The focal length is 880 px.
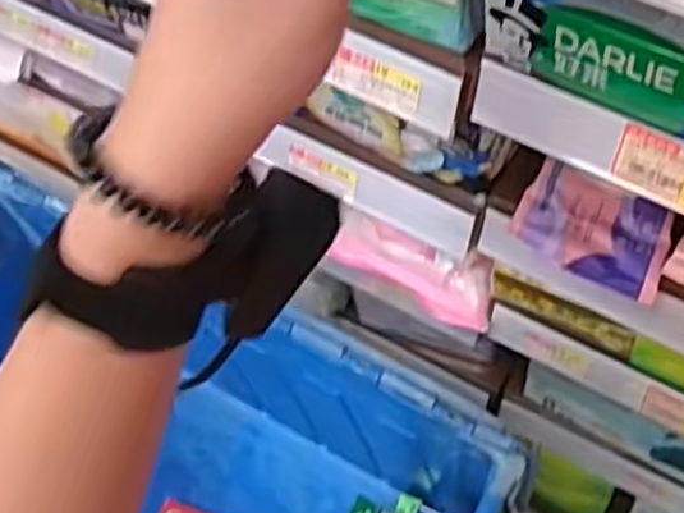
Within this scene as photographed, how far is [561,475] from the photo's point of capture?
111.9 cm

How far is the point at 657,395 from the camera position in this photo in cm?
72.2

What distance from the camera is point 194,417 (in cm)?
112.2

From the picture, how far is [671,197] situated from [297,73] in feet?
0.86

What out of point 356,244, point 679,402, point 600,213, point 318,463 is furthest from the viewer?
point 318,463

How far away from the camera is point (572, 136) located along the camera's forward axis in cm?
47.4

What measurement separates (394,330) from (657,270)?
56.5cm

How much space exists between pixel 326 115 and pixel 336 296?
1.450ft

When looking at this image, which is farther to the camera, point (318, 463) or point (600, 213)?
point (318, 463)

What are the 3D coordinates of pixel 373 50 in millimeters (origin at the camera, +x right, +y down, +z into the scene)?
(20, -125, 533)

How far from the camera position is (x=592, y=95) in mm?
447

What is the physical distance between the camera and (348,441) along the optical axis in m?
1.06

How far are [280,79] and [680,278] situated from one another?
387 millimetres

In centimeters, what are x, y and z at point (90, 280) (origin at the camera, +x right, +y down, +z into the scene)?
(-7.7, 0.6, 30.5)

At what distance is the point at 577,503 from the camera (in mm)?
1149

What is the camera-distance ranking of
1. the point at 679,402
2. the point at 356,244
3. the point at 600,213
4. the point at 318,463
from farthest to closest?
the point at 318,463 → the point at 356,244 → the point at 679,402 → the point at 600,213

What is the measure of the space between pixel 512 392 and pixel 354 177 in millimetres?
442

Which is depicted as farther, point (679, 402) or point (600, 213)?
point (679, 402)

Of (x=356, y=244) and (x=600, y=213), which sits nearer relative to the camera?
(x=600, y=213)

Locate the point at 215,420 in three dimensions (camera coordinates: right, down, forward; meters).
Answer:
(-0.139, 0.188, 1.118)

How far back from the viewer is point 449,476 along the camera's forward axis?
1.00 meters

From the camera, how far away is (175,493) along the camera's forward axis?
1120 mm

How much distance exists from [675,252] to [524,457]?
231 millimetres
